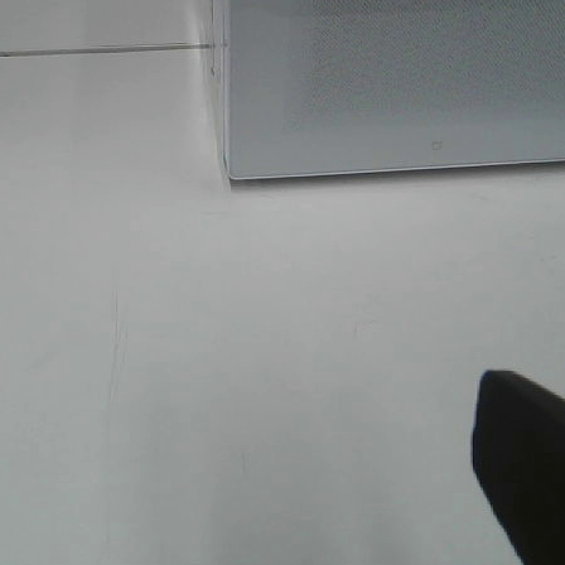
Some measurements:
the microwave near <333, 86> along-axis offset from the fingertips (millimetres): 378
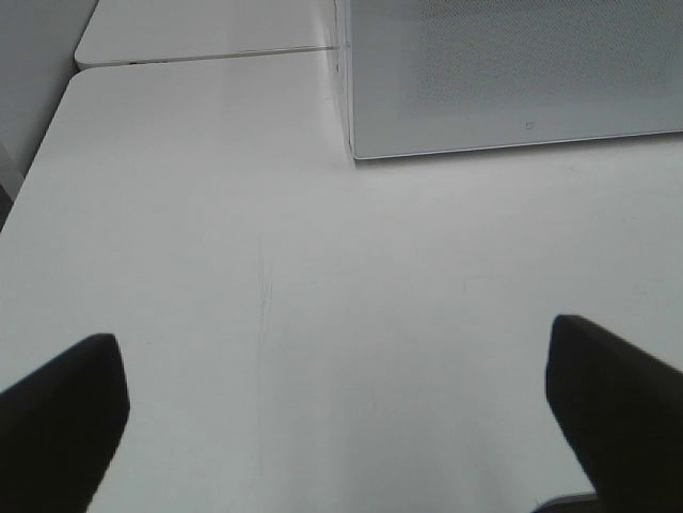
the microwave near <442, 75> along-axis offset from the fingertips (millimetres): 376
